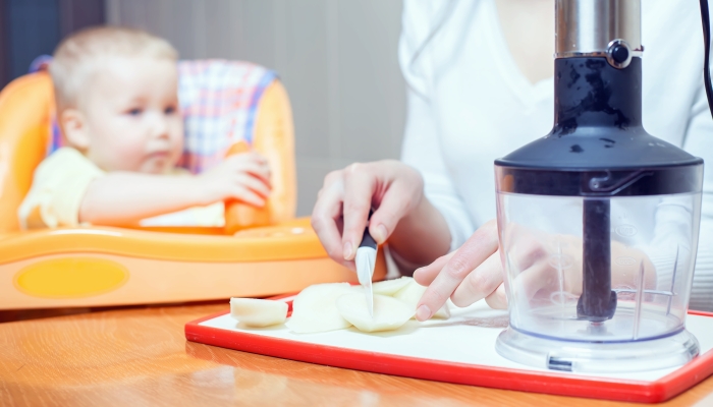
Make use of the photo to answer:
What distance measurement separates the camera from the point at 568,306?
0.45 metres

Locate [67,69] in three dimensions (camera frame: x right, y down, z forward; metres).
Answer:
(-0.47, -0.22, 1.23)

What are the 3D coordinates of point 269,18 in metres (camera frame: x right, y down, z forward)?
(-0.22, -0.47, 1.92)

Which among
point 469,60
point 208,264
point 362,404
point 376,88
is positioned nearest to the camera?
point 362,404

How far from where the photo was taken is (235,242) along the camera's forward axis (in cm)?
71

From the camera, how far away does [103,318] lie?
65 cm

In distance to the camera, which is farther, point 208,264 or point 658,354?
point 208,264

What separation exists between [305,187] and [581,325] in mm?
1462

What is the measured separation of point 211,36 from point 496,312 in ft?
6.06

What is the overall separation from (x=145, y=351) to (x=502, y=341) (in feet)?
0.80

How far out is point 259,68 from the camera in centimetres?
129

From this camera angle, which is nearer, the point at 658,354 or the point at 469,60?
the point at 658,354

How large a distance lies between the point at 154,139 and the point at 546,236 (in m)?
0.88

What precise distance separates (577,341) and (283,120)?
85cm

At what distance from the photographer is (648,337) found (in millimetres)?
422

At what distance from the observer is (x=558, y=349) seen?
419mm

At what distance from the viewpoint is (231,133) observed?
4.04 feet

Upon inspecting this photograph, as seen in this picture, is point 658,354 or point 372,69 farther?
point 372,69

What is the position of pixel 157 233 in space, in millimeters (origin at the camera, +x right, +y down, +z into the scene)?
(-188, 28, 708)

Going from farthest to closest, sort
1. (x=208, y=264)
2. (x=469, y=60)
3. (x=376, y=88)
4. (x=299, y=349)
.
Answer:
(x=376, y=88), (x=469, y=60), (x=208, y=264), (x=299, y=349)

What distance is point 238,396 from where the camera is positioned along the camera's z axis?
415 millimetres

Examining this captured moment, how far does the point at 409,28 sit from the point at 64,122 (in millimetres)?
597

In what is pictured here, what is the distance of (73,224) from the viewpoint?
97 centimetres
